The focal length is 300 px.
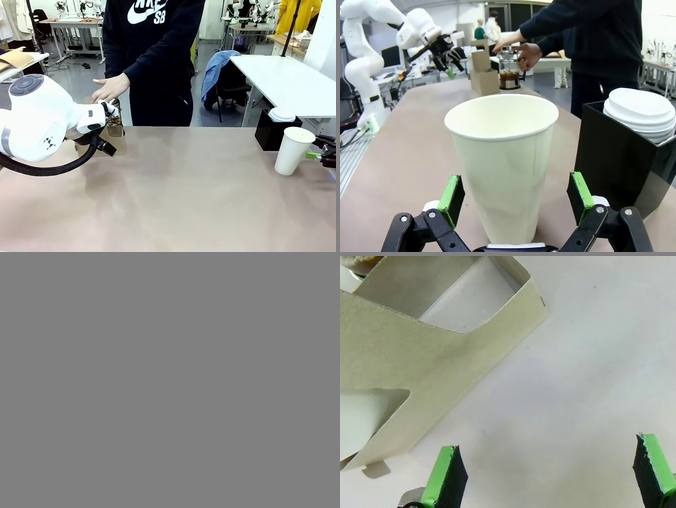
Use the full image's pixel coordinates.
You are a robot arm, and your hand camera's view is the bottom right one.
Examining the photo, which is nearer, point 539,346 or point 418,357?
point 418,357

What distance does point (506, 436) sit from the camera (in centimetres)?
24.9

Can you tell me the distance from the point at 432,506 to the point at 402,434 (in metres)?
0.136

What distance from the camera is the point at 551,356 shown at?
0.792 ft

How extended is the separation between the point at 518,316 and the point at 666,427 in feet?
0.472

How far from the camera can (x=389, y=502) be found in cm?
27.7

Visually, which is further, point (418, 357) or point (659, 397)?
point (659, 397)

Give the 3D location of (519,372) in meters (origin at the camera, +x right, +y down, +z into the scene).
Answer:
(0.009, -0.008, 0.248)

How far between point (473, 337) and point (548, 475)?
131 mm

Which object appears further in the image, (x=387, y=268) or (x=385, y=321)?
(x=387, y=268)

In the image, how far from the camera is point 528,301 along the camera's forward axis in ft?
0.609

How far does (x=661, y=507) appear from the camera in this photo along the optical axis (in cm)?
9.3

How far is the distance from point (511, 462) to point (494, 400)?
5.3 cm

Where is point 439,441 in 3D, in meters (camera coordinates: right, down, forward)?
(-0.062, 0.053, 0.264)

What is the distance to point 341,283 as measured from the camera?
30.1cm

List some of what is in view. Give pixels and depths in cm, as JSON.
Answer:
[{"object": "carrier", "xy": [417, 364], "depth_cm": 16.1}]

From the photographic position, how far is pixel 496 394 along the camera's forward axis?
0.827ft

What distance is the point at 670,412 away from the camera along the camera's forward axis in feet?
0.707
